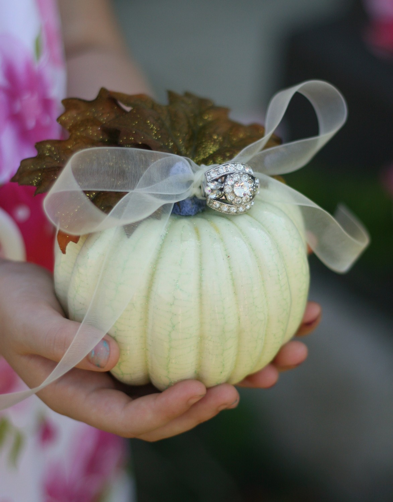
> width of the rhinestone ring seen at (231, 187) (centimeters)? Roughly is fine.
About 2 centimeters across.
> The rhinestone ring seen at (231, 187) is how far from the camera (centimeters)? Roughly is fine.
Maybe 32 centimeters.
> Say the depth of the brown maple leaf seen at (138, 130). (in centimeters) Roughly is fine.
Somewhere near 33 centimeters.
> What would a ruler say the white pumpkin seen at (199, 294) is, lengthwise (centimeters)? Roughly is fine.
My estimate is 10 centimeters.
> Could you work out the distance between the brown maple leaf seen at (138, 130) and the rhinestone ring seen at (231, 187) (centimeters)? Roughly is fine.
Straight line: 5 centimeters.
